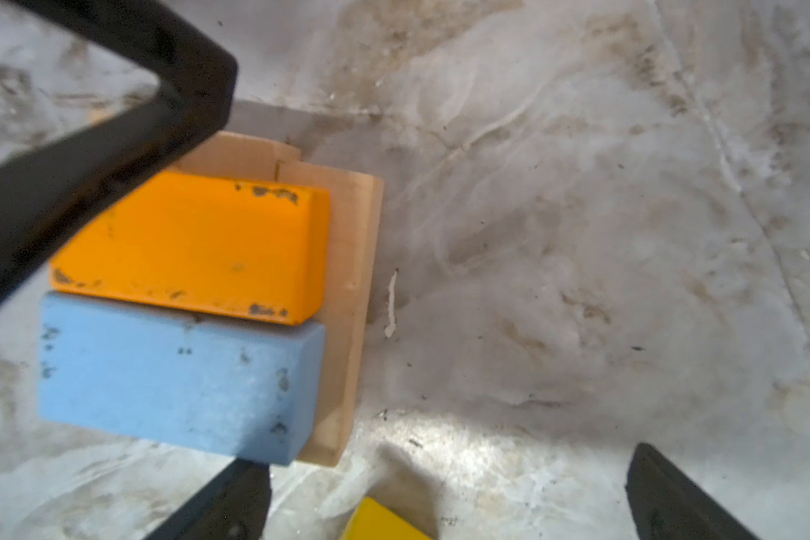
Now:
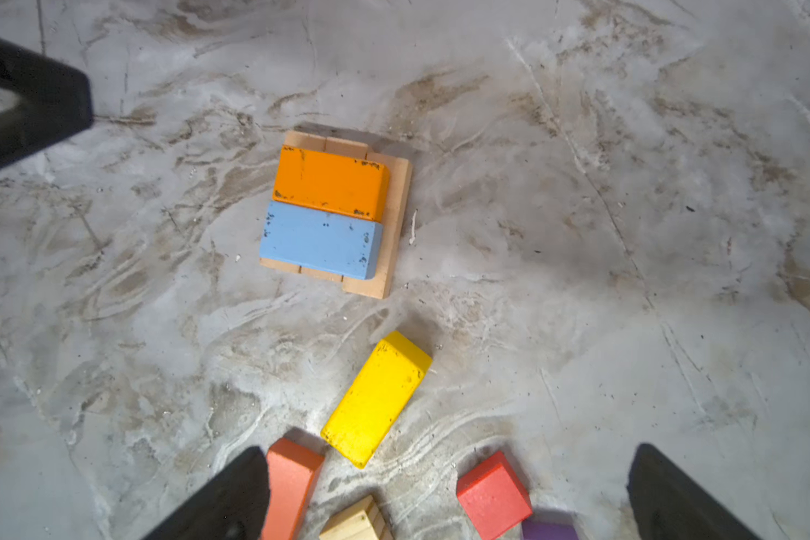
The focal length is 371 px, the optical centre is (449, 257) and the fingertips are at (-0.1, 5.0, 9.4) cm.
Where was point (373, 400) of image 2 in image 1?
out of view
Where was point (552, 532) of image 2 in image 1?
out of view
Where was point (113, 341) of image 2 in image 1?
out of view
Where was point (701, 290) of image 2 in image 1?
out of view
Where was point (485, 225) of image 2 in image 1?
[535, 299]
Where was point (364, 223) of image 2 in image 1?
[274, 344]
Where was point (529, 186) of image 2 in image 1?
[626, 219]
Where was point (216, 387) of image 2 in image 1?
out of view
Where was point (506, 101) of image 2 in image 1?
[582, 35]
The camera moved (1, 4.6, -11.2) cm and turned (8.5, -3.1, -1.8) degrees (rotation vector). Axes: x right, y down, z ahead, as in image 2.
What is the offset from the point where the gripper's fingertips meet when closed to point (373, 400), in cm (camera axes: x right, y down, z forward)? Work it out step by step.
Match in image 1: out of view, so can't triangulate
Depth by eye: about 19.0 cm
Right of the camera: about -3.9 cm
Down from the camera: about 6.9 cm
From the fingertips = (right, down, depth) - fingertips = (-3.9, 6.9, 19.0) - (-0.1, 5.0, 9.4) = (-3.8, 1.9, 9.6) cm
Between the fingers? no
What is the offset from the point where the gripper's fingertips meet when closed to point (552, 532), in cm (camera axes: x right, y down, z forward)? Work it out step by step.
Match in image 1: out of view, so can't triangulate
Depth by eye: about 20.1 cm
Right of the camera: about 5.6 cm
Down from the camera: about 14.0 cm
From the fingertips = (right, down, depth) - fingertips = (5.6, 14.0, 20.1) - (-0.1, 5.0, 9.4) = (5.7, 9.0, 10.7) cm
Between the fingers? no
